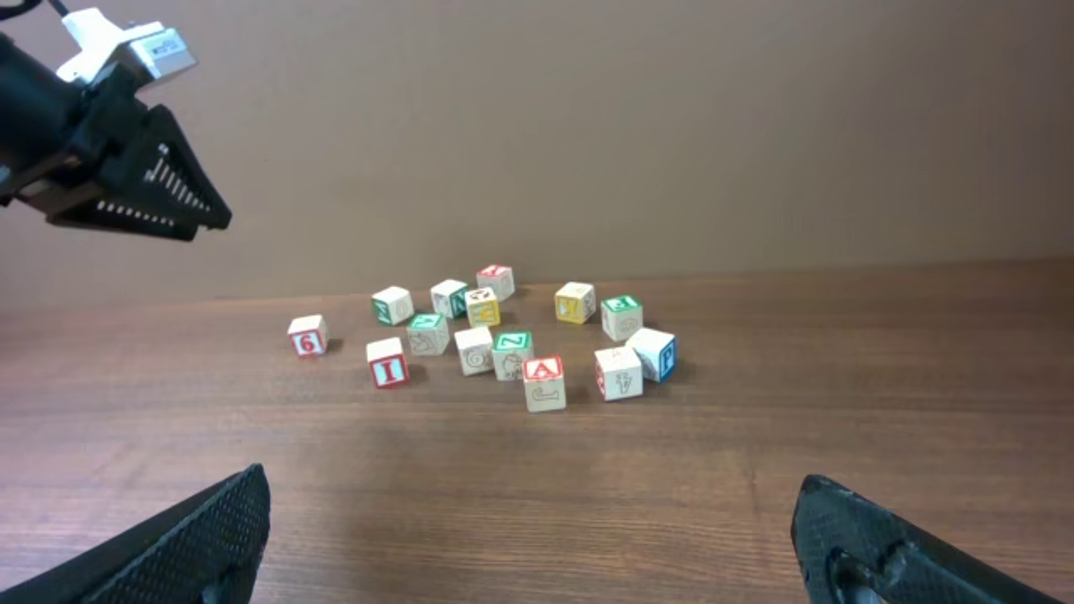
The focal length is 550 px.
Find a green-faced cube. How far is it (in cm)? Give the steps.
Location: (512, 349)
Edges: (512, 333), (512, 380)
Apparent span = 380 - 333 = 47 px
Physical span: about 4.0 cm
Depth = focal length * physical span / apparent span = 550 * 4.0 / 47 = 46.8 cm
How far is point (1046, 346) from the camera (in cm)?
42.3
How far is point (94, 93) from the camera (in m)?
0.288
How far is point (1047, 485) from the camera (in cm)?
30.7
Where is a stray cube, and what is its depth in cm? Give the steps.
Location: (655, 344)
Edges: (643, 327), (668, 373)
Apparent span = sqrt((668 - 643)^2 + (373 - 327)^2) = 52 px
Physical span: about 4.3 cm
Depth = focal length * physical span / apparent span = 550 * 4.3 / 52 = 45.5 cm
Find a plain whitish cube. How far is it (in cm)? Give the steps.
Location: (621, 380)
Edges: (617, 347), (620, 398)
Apparent span = sqrt((620 - 617)^2 + (398 - 347)^2) = 51 px
Physical span: about 3.9 cm
Depth = focal length * physical span / apparent span = 550 * 3.9 / 51 = 42.1 cm
